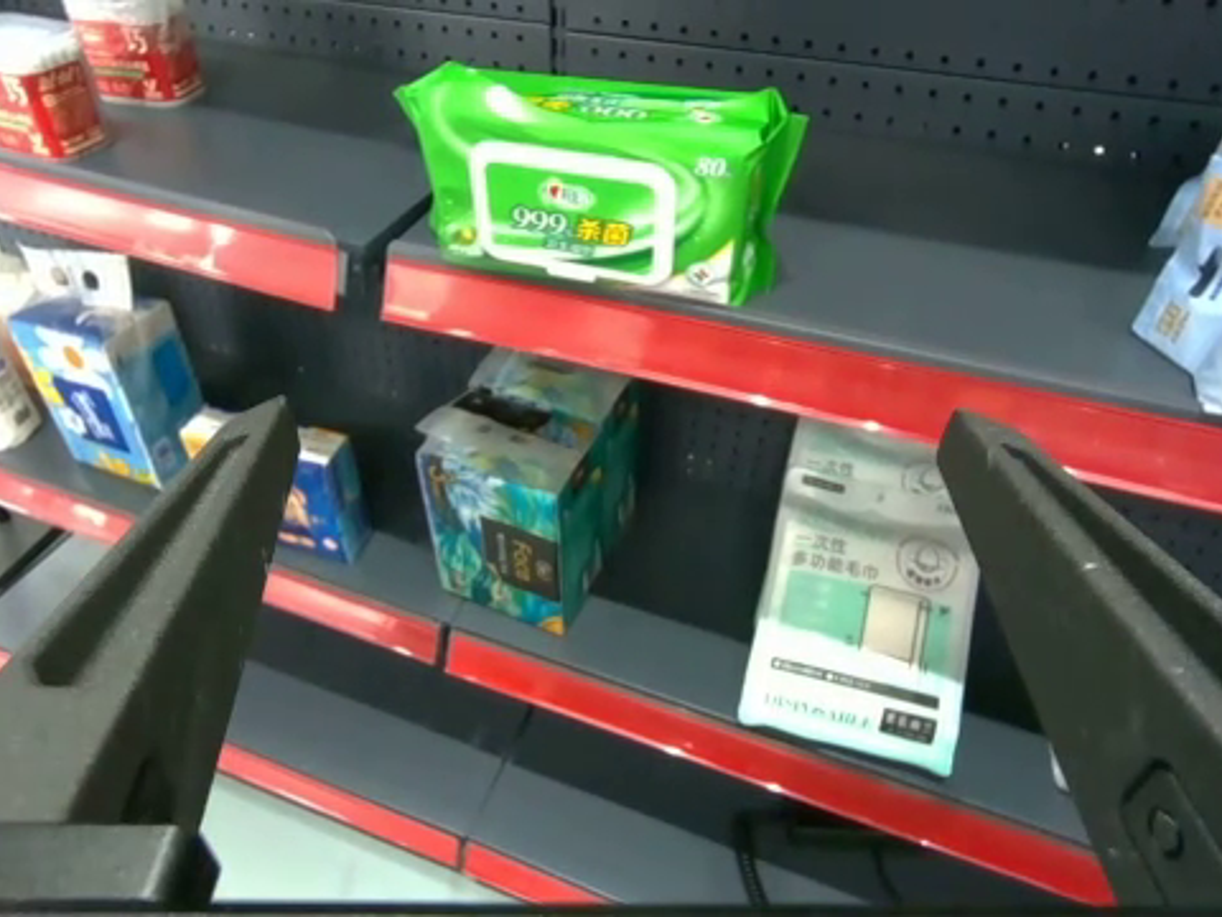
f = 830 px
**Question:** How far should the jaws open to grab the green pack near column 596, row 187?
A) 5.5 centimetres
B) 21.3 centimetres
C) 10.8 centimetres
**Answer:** C) 10.8 centimetres

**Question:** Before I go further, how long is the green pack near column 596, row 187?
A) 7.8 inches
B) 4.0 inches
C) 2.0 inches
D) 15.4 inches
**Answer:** A) 7.8 inches

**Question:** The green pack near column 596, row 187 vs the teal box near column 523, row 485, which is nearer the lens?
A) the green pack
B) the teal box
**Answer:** A) the green pack

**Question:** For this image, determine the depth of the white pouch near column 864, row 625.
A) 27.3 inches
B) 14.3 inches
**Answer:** A) 27.3 inches

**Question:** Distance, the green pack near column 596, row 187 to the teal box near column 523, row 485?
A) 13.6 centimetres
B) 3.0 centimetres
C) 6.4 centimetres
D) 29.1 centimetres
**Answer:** D) 29.1 centimetres

